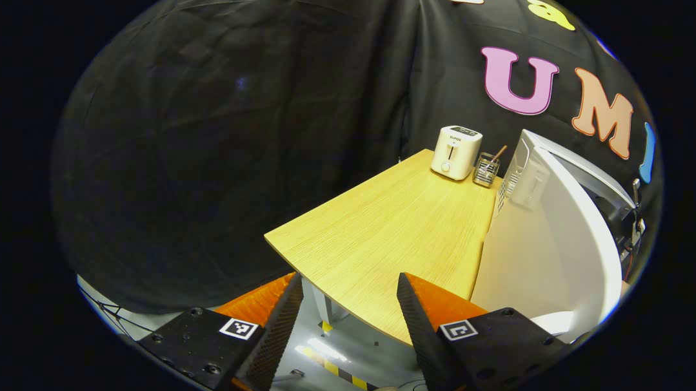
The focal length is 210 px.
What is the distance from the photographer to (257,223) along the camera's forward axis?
1.841ft

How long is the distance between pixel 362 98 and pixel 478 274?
2.186 feet

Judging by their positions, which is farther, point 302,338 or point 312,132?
point 302,338

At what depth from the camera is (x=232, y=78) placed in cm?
31.4

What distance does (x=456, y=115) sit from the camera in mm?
723

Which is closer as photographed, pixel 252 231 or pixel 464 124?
pixel 252 231

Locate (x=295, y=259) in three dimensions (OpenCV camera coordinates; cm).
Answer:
(-8.5, 11.9, 31.5)

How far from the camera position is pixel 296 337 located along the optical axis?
0.757 m

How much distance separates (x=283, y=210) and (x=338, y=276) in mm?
377

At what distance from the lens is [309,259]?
317mm

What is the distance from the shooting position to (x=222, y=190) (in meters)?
0.437

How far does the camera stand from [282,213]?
61.5 centimetres

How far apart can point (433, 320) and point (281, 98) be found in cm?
52.7

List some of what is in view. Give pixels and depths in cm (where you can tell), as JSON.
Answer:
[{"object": "grey floor", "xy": [353, 353]}, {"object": "small white toaster", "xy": [456, 152], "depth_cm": 56.2}, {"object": "clear holder", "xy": [486, 169]}, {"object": "white microwave door", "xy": [553, 244]}]

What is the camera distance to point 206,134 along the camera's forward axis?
341 millimetres

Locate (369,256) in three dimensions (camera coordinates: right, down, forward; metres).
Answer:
(0.036, 0.117, 0.335)

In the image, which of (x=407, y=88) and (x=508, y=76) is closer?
(x=508, y=76)

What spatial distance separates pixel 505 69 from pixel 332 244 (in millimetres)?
897
